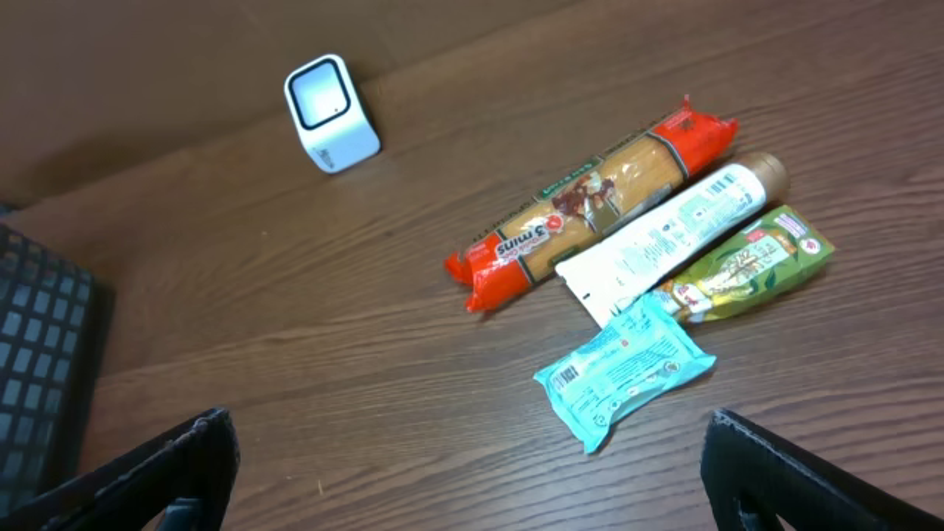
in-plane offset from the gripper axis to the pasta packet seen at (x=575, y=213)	10.3 cm to the right, 7.9 cm down.
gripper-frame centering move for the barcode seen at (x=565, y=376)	8.2 cm to the right, 18.8 cm down.
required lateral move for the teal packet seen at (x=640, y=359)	Right.
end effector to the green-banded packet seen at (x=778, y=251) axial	28.0 cm.
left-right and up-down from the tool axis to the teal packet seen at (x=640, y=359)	14.1 cm to the right, 16.4 cm down.
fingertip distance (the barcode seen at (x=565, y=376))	33.3 cm.
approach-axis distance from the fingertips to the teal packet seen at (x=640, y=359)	25.5 cm.
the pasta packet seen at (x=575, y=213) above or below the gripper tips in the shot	Above.
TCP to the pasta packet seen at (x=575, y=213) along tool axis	37.5 cm.
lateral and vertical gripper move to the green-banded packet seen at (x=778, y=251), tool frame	24.6 cm to the right, 7.8 cm down.
